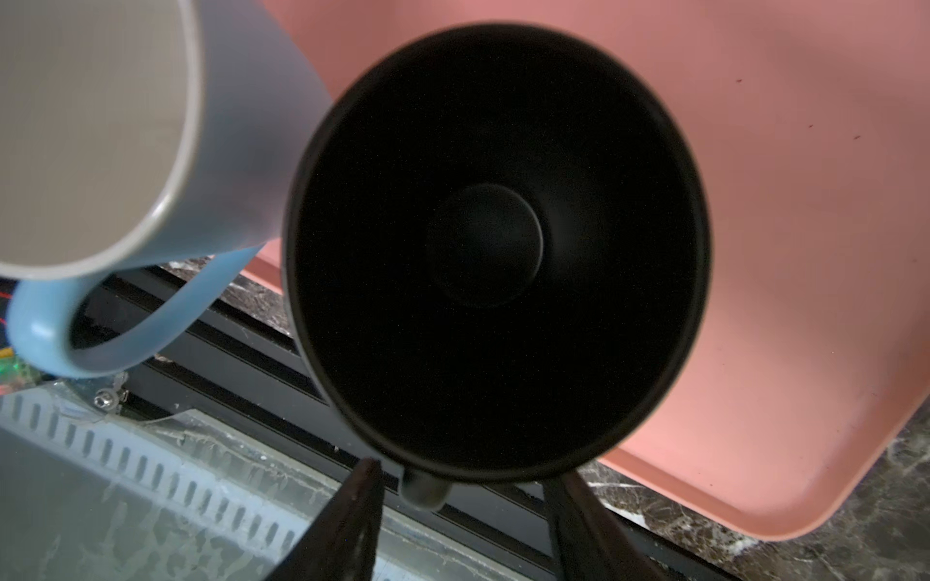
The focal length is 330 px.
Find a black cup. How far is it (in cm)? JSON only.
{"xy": [499, 235], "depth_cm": 15.5}
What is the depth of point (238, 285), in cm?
18.0
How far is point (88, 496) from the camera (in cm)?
20.0
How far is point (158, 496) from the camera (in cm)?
19.9
